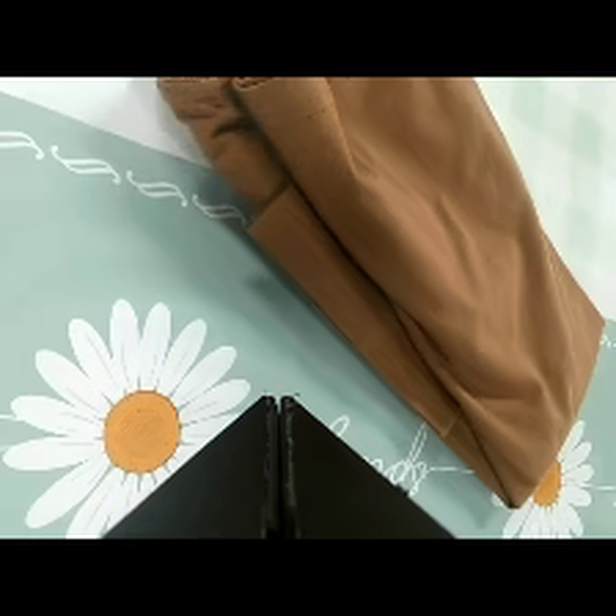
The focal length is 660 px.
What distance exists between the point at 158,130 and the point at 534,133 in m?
0.30

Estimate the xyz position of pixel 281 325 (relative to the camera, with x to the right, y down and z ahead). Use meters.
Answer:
(-0.003, 0.004, 0.351)

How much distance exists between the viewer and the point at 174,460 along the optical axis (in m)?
0.31

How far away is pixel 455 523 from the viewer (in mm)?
421

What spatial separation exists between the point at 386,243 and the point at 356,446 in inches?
4.72

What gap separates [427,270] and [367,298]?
0.128 feet

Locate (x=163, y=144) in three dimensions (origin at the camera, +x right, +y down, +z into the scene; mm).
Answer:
(-59, -84, 317)

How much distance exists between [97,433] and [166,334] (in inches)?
2.16

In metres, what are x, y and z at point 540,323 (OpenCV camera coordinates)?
(0.154, 0.003, 0.402)

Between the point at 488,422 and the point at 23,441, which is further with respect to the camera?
the point at 488,422

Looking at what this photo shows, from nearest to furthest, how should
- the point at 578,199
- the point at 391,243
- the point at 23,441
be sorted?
the point at 23,441, the point at 391,243, the point at 578,199

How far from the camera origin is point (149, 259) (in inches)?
12.18

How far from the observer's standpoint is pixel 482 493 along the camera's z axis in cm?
43.8

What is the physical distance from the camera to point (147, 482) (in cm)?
30.3

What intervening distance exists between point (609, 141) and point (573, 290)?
5.78 inches

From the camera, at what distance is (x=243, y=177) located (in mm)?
328

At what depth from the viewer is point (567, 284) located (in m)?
0.49

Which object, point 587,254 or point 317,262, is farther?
point 587,254

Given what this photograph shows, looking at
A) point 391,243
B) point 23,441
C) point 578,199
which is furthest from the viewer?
point 578,199

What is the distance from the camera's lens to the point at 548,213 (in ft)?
1.62

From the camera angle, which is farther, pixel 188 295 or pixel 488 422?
pixel 488 422

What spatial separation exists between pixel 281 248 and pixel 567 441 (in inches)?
11.58

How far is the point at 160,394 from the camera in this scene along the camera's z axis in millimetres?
309
